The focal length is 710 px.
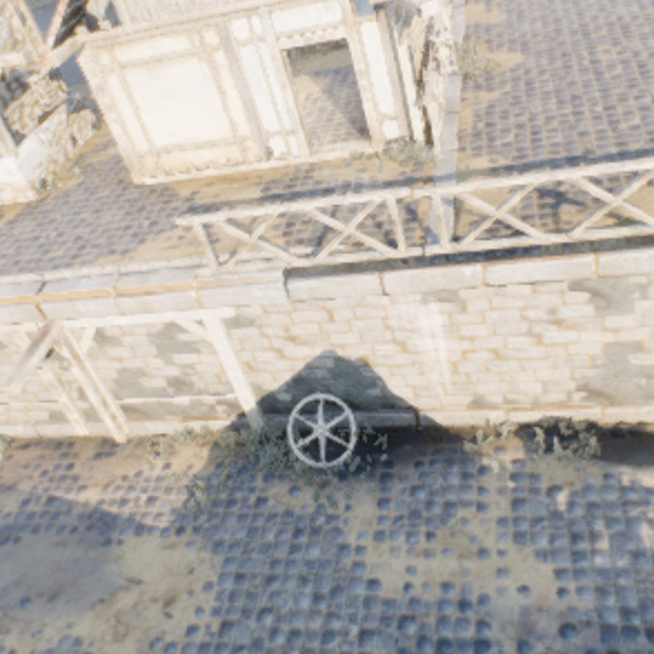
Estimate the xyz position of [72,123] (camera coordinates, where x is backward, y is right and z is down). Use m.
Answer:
(-16.17, -5.96, -4.81)

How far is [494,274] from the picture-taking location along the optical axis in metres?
9.65

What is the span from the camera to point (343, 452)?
39.9ft

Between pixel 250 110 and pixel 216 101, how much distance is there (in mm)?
638

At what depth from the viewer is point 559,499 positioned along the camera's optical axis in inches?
416

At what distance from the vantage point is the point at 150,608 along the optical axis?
10.9 meters

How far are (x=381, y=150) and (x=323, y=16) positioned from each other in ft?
8.49

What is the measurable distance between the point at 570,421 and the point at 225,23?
8.54 meters

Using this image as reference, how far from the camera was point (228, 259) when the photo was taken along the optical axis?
1122 cm

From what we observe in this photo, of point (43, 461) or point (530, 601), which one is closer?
point (530, 601)

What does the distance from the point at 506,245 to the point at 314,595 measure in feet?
18.2

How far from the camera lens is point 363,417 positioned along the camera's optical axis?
39.9 feet

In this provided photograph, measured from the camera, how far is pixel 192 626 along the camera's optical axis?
1056 centimetres

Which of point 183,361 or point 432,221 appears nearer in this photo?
point 432,221

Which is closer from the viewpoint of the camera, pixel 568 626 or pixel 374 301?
pixel 568 626

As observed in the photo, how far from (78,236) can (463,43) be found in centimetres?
919

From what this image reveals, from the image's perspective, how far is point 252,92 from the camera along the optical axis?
12.3 m

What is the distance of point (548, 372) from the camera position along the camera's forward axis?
1089cm

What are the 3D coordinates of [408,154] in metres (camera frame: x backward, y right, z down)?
(-12.05, 1.40, -3.02)

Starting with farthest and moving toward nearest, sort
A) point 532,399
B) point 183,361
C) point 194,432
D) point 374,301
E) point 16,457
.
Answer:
1. point 16,457
2. point 194,432
3. point 183,361
4. point 532,399
5. point 374,301

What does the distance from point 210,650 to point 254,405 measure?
149 inches

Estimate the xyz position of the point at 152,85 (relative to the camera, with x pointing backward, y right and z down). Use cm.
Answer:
(-1258, -319, -445)

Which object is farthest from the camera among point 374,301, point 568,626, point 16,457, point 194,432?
point 16,457
